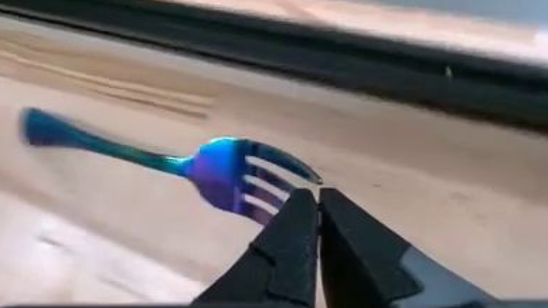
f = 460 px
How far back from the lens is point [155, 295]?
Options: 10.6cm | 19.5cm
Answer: 19.5cm
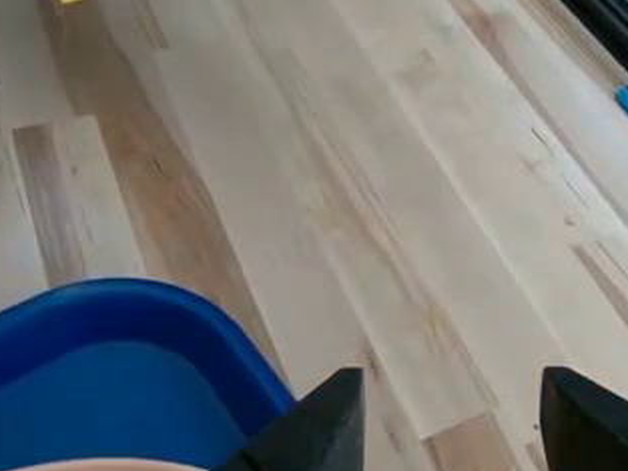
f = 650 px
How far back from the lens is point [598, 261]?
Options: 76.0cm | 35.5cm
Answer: 35.5cm
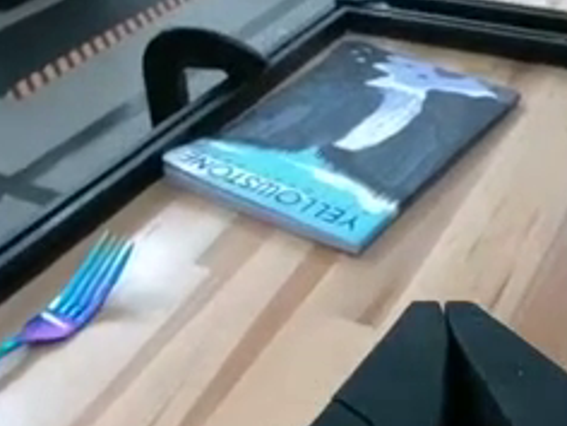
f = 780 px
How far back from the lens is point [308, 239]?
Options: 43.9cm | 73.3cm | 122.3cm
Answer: 43.9cm
